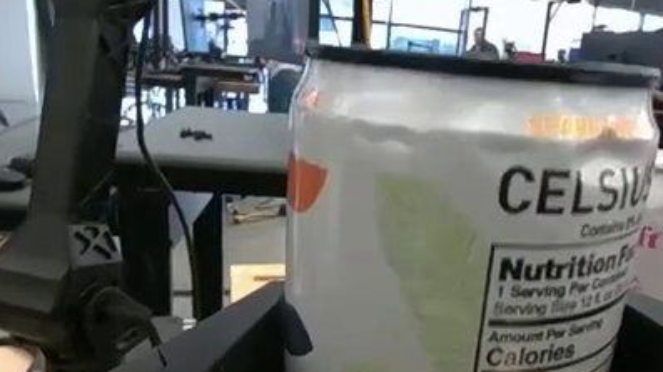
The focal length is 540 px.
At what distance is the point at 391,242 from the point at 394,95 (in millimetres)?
18

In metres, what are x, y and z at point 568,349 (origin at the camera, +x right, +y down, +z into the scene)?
(0.032, 0.022, 0.068)

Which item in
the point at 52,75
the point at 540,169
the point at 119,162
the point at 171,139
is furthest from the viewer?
the point at 171,139

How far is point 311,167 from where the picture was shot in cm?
7.2

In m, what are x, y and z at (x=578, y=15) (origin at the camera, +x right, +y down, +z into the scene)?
(2.178, -1.500, 4.564)

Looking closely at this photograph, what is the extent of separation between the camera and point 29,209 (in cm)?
40.7

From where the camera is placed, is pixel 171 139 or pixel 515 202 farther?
pixel 171 139

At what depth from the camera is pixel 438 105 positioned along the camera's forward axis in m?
0.06

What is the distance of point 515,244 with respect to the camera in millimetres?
62

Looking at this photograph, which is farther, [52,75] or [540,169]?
[52,75]

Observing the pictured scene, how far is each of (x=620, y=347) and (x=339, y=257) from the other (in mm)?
55

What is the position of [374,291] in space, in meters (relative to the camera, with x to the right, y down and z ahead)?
(0.006, 0.013, 0.068)

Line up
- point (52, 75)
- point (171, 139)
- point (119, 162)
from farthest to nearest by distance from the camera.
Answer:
1. point (171, 139)
2. point (119, 162)
3. point (52, 75)

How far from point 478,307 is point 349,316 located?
0.056 feet

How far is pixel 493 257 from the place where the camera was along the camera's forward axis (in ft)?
0.21

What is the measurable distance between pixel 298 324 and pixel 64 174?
367 millimetres

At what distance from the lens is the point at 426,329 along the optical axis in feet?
0.22

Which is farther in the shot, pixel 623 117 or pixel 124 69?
pixel 124 69

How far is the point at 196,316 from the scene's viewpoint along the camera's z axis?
1.46m

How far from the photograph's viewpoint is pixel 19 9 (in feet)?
13.15

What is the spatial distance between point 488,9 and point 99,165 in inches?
185.32

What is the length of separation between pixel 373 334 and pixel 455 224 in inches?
0.74

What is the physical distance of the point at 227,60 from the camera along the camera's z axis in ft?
12.14
